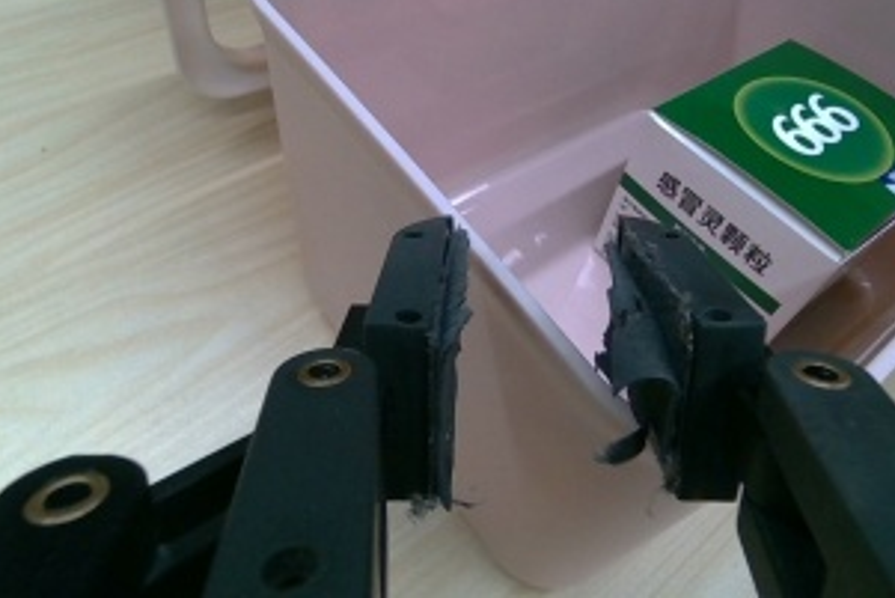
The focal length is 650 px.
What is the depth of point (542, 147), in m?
0.294
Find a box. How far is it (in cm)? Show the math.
Location: (786, 159)
Edge pixels: (655, 112), (860, 249)
Span in pixels = sqrt((860 - 655)^2 + (249 - 112)^2) = 247 px
True span ≈ 7.4 cm
Depth = focal length * true span / span in pixels = 650 * 7.4 / 247 = 19.5 cm
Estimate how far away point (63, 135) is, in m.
0.275
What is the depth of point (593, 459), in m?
0.095
